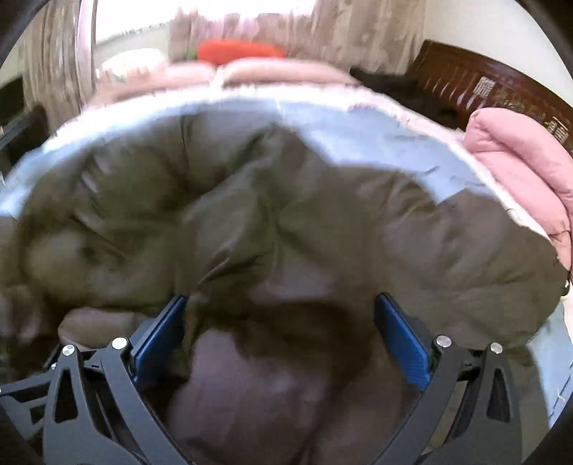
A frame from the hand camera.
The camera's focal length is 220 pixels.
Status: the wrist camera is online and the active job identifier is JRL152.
> How far off is pixel [170, 315] from whoever took this picture? Measure in inches. No need to be exact.
3
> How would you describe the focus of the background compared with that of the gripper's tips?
Softer and blurrier
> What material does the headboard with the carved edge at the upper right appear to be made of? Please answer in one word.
Wood
> What's the distance to pixel [389, 131] from the camera position? Measure in inches. No need to be exact.
17
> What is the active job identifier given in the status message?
JRL152
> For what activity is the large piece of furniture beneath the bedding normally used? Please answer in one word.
Sleeping
> Tell me if the spot seen at [236, 50] is nearer to the camera than 10 inches.
nope
